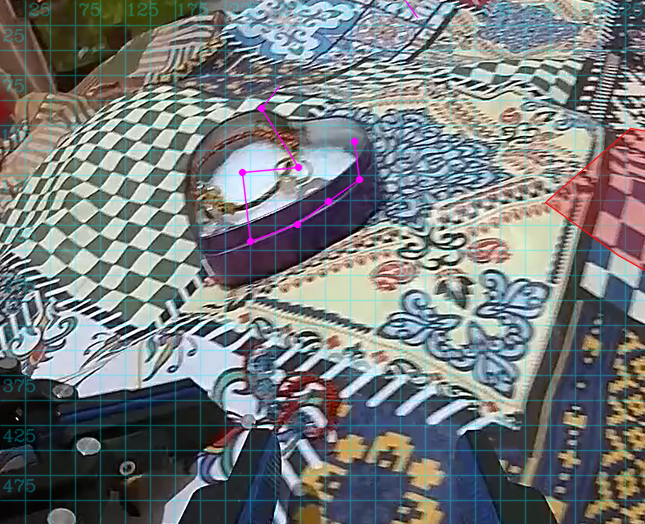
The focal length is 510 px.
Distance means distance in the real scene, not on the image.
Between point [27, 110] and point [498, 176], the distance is 1062 mm.
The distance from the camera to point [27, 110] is 941 mm.
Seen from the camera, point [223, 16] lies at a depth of 971 mm.
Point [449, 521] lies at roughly 121 mm from the camera.
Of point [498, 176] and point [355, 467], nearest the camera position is point [355, 467].
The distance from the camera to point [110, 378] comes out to 184 mm.
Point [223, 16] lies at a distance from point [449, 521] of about 1064 mm.
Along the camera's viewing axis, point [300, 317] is 185 mm out.
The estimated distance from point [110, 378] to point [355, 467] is 104 mm.
